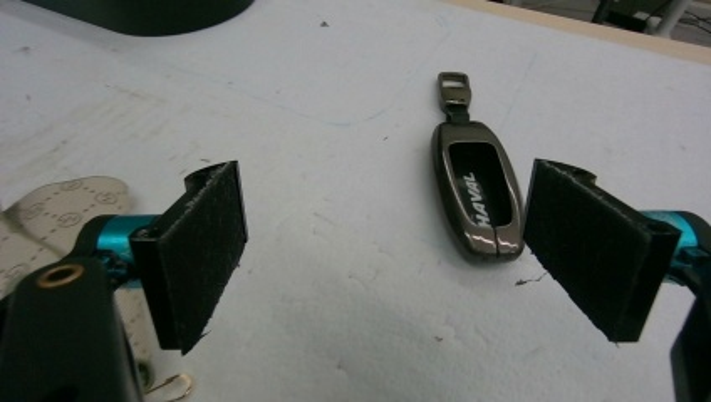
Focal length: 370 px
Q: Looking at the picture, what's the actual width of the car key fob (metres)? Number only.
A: 0.038
